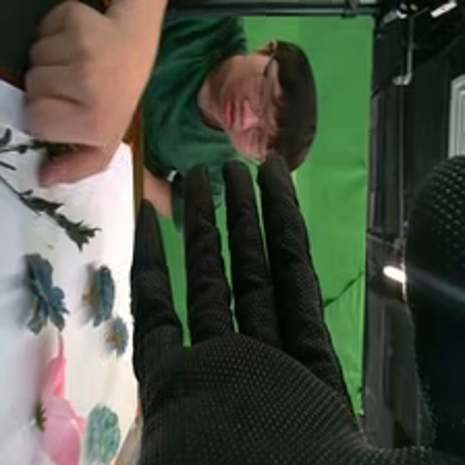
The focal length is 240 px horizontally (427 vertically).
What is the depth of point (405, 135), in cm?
291.7
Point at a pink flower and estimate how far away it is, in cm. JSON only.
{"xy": [61, 430], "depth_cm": 23.2}
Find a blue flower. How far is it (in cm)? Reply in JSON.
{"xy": [104, 434], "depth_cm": 31.1}
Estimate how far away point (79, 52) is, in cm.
21.5
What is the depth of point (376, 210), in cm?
317.0
